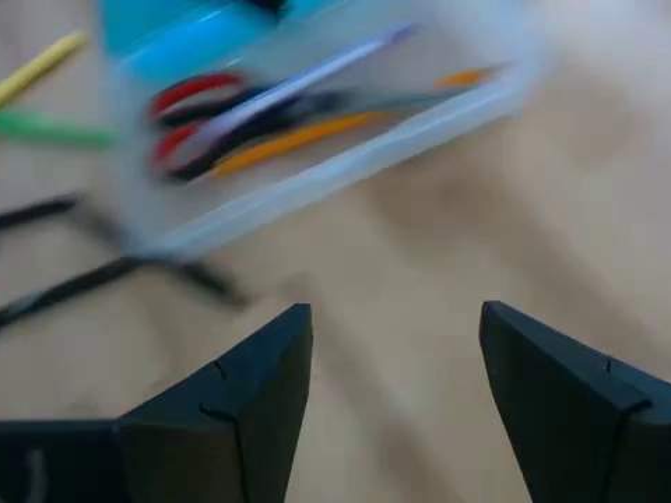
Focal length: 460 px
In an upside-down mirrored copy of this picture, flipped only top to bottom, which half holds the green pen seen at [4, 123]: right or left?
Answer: left
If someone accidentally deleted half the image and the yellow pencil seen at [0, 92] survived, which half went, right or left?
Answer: right
